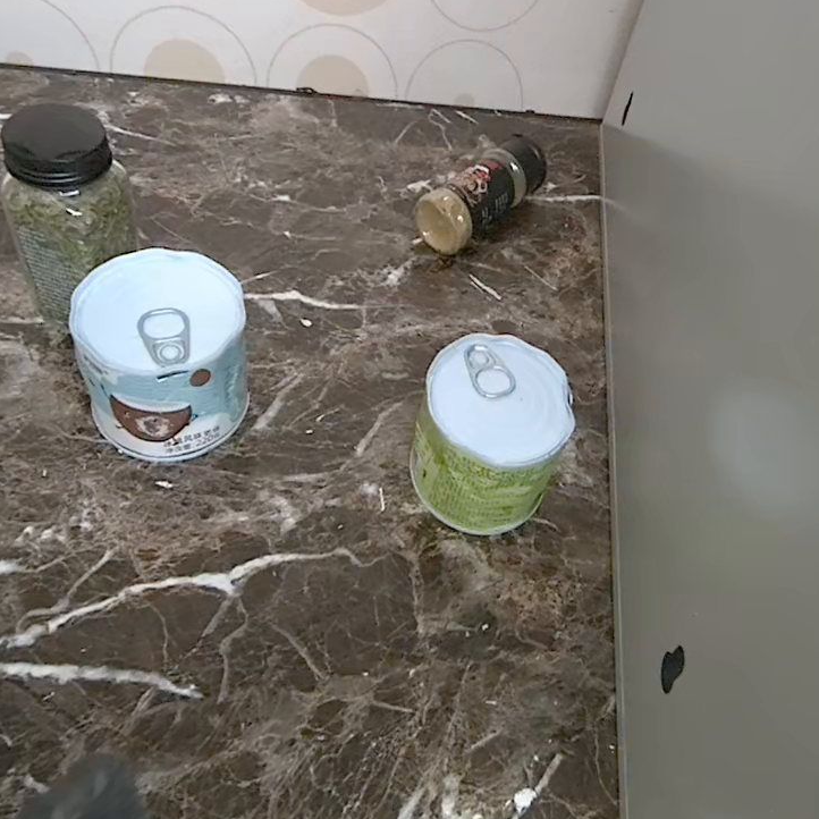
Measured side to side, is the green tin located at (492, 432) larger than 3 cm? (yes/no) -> yes
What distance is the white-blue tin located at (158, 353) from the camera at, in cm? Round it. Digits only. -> 34
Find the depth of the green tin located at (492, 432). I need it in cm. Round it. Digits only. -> 36
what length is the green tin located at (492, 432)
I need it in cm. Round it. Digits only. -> 9
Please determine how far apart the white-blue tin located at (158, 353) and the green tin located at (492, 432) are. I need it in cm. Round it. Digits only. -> 15
